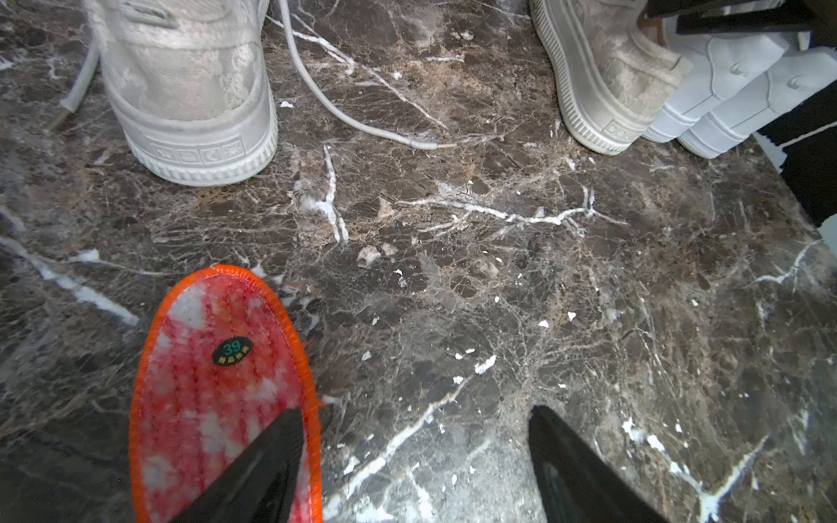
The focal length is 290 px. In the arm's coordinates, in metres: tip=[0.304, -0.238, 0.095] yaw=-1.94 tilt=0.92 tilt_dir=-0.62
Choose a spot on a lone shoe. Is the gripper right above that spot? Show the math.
Lone shoe: pixel (189, 90)
Going straight down, the gripper lands at: (367, 407)
Offset right in the image: about -0.099 m
Offset up in the image: about 0.123 m
Image right, in the arm's axes = (cos(yaw), sin(yaw)) = (cos(-1.94), sin(-1.94)) = (-0.361, -0.933)
Image up, in the arm's axes = (-sin(yaw), cos(yaw)) = (0.933, -0.361)
Move = offset right * image right + offset up * image up = -0.099 * (-0.361, -0.933) + 0.123 * (0.933, -0.361) = (0.150, 0.048) m
New position = tip + move = (0.304, -0.238) + (0.150, 0.048) = (0.454, -0.190) m
Length of the move = sqrt(0.150^2 + 0.048^2) = 0.157 m
Lined up (within 0.02 m)? 0.157 >= 0.02, so no
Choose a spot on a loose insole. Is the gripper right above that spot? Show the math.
Loose insole: pixel (204, 399)
Going straight down, the gripper lands at: (367, 407)
Offset right in the image: about -0.078 m
Offset up in the image: about 0.004 m
Image right, in the arm's axes = (cos(yaw), sin(yaw)) = (cos(-1.94), sin(-1.94)) = (-0.361, -0.933)
Image up, in the arm's axes = (-sin(yaw), cos(yaw)) = (0.933, -0.361)
Move = offset right * image right + offset up * image up = -0.078 * (-0.361, -0.933) + 0.004 * (0.933, -0.361) = (0.032, 0.071) m
New position = tip + move = (0.304, -0.238) + (0.032, 0.071) = (0.336, -0.167) m
Length of the move = sqrt(0.032^2 + 0.071^2) = 0.078 m
Lined up (within 0.02 m)? 0.078 >= 0.02, so no
